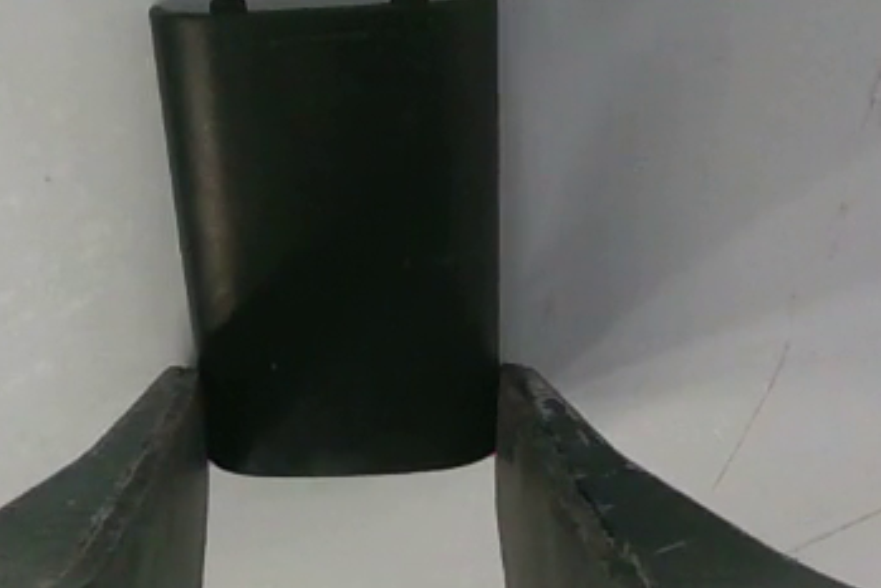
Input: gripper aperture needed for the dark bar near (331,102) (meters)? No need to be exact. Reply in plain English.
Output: Width-wise, the dark bar near (331,102) comes in at 0.04 metres.
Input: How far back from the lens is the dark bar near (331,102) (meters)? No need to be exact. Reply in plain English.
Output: The camera is separated from the dark bar near (331,102) by 0.12 metres.
